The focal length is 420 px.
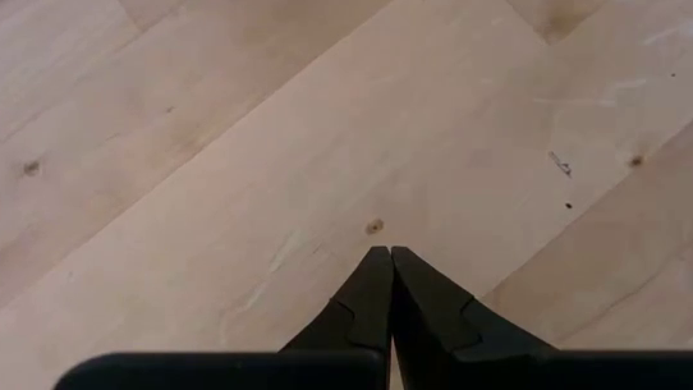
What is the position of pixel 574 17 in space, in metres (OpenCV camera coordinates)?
(0.076, -0.059, 0.136)

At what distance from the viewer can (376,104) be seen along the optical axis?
136 millimetres

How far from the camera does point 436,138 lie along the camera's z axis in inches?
5.26

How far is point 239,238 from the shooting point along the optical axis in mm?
133

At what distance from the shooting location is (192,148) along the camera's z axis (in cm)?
13.8

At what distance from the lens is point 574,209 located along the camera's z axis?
128 mm

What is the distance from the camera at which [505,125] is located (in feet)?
0.44

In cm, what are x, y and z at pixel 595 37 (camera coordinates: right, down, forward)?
(8.2, -5.2, 13.5)

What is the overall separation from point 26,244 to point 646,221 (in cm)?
20.0

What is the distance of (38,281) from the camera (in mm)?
135

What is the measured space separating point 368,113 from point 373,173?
0.066 feet

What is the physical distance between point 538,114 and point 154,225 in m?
0.13

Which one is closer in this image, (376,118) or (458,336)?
(458,336)

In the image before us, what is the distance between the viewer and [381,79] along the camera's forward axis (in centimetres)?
13.7

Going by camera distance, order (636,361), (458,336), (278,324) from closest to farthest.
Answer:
1. (636,361)
2. (458,336)
3. (278,324)

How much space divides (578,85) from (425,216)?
0.218ft

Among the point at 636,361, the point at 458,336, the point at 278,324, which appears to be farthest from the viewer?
the point at 278,324

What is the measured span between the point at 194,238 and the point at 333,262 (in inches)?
1.79

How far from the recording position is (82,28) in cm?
14.7

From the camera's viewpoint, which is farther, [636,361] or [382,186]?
[382,186]

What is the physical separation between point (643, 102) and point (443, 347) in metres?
0.12

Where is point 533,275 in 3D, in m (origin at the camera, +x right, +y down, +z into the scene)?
(0.058, 0.025, 0.126)
